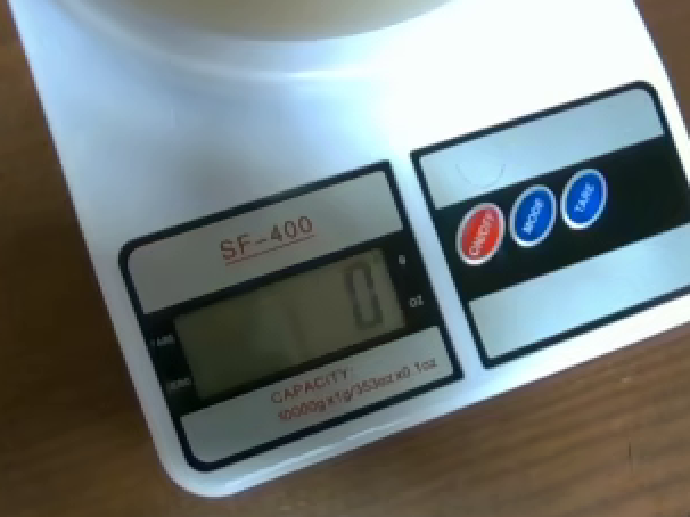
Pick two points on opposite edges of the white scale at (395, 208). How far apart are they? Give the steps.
Physical size: about 14.7 cm
Edges: (80, 217), (646, 28)
Size in pixels = sqrt((646 - 80)^2 + (217 - 28)^2) = 597 px
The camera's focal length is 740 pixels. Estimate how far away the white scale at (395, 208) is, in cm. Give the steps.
Distance from the camera = focal length * physical size / size in pixels = 740 * 14.7 / 597 = 18.2 cm
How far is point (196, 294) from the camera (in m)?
0.17
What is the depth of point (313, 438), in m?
0.17
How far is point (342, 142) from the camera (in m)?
0.17
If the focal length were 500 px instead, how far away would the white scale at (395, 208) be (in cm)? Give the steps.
Distance from the camera = focal length * physical size / size in pixels = 500 * 14.7 / 597 = 12.3 cm
